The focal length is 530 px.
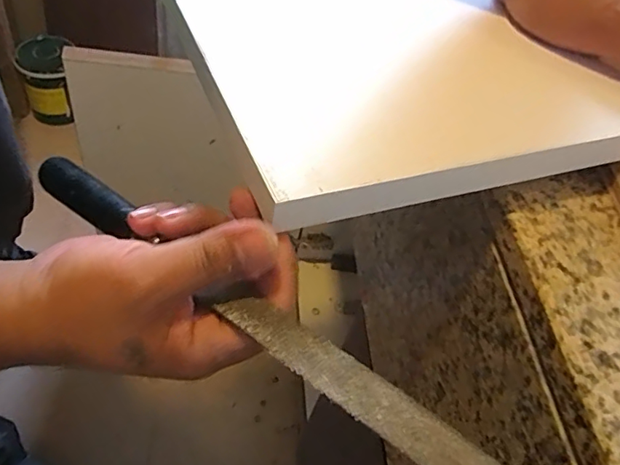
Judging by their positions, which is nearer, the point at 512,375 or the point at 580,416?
the point at 580,416

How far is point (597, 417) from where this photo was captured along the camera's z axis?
0.719ft

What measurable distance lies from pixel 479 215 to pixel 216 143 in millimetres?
692

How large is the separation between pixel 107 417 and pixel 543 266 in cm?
102.3

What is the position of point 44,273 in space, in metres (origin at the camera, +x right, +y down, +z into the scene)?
(-0.116, 0.018, 0.216)

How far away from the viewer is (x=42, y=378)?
1.071m

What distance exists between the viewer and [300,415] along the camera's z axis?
1090mm

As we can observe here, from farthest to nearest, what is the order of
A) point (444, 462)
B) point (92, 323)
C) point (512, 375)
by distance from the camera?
point (512, 375) > point (92, 323) > point (444, 462)

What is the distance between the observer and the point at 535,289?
26.1 centimetres

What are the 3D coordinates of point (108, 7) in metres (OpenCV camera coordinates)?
(-0.595, -0.659, 1.516)

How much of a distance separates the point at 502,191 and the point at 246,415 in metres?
0.916

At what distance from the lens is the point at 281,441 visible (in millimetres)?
1054

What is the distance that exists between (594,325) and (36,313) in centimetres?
24.5

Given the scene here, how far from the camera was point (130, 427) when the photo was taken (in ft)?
3.423

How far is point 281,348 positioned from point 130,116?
0.776 m

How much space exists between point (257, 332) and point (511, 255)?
0.144 metres

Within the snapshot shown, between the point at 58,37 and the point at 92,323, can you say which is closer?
the point at 92,323

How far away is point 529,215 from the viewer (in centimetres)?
29.1

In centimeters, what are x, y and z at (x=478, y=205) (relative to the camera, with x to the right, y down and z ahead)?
(9.5, -1.5, 31.9)

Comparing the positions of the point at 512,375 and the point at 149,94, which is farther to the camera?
the point at 149,94

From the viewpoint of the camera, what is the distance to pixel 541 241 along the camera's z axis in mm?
278

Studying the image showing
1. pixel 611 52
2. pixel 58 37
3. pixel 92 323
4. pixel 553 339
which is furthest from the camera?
pixel 58 37

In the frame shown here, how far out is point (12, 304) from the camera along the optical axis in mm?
214
